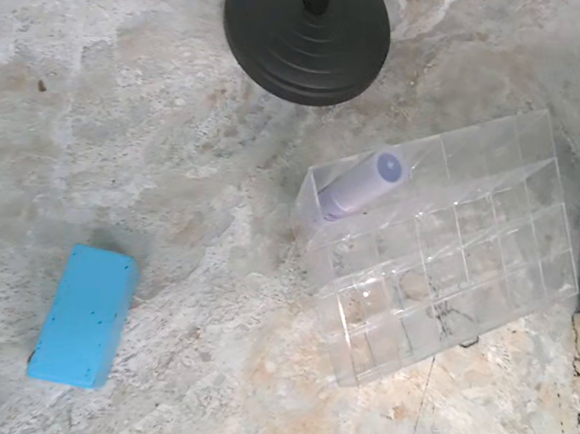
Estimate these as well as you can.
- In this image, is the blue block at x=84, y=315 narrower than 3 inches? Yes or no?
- Yes
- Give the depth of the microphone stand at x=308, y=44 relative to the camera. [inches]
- 12.7 inches
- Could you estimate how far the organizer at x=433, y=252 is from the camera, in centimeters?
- 32.1 centimeters
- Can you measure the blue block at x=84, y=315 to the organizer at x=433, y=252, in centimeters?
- 19.5 centimeters
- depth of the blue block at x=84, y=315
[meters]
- 0.232 meters
